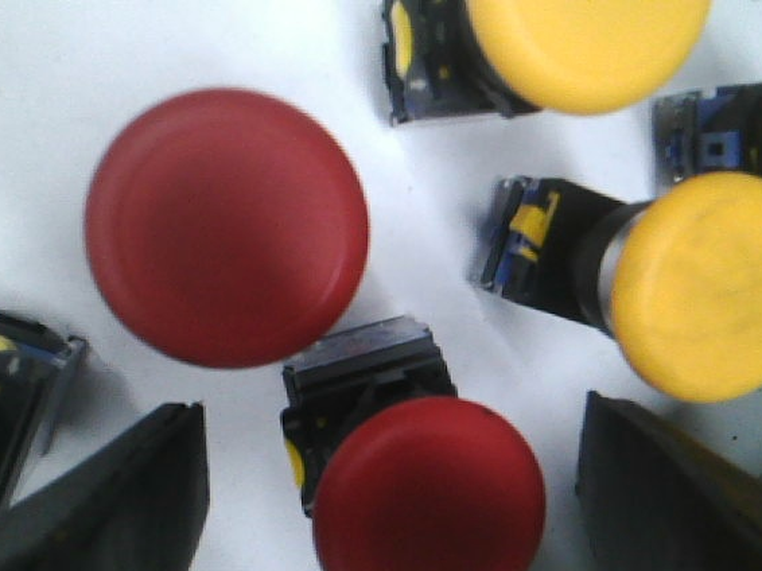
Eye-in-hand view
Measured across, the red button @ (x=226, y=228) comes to 0.037 meters.
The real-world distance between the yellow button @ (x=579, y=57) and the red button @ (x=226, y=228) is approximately 0.056 meters.
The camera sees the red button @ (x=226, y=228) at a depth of 0.089 meters.
